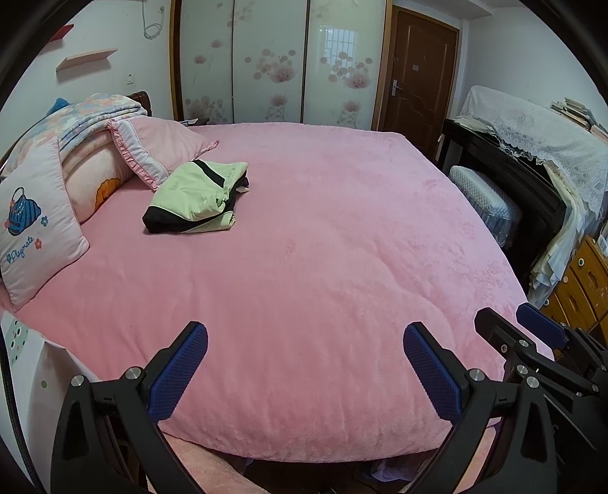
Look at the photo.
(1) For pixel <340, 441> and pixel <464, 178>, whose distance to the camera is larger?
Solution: pixel <464, 178>
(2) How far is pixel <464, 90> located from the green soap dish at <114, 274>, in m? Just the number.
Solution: not in this picture
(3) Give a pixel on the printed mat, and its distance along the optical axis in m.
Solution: not in frame
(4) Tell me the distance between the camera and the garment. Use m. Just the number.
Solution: 0.588
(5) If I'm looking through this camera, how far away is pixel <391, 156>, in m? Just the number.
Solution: 1.038
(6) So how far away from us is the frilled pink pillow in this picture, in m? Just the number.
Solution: 0.767
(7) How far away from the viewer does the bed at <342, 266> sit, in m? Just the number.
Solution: 0.498
